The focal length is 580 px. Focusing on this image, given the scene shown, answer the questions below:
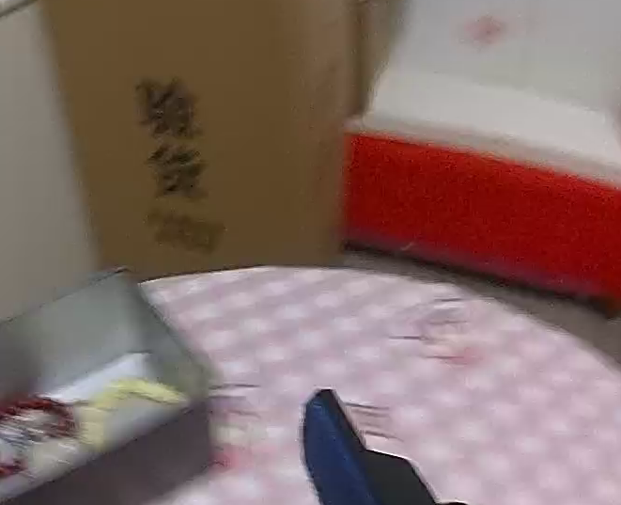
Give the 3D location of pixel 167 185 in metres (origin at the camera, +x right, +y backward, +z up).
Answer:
(-0.252, -1.010, 0.120)

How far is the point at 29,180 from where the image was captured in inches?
36.60

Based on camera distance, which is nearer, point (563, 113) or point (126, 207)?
point (126, 207)

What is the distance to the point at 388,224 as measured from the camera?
1.36 m

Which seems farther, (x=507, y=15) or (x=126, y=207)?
(x=507, y=15)

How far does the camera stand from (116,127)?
958 millimetres

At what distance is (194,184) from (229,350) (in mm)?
694

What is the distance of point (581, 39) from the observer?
129.8cm

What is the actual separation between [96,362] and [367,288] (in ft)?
0.58

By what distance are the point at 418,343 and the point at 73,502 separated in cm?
21.3

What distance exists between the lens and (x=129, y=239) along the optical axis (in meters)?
1.12

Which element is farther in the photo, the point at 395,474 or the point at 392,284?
the point at 392,284

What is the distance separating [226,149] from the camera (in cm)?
92.6

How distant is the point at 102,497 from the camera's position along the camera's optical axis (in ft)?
0.73

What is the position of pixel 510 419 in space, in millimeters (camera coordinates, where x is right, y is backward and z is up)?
(116, -303, -89)

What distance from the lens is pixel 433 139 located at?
125.4cm

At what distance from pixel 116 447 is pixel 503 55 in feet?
4.73

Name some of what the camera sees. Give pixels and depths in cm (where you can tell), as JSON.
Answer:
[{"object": "tin", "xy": [55, 337], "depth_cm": 27.6}, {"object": "red bracelet", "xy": [32, 409]}]
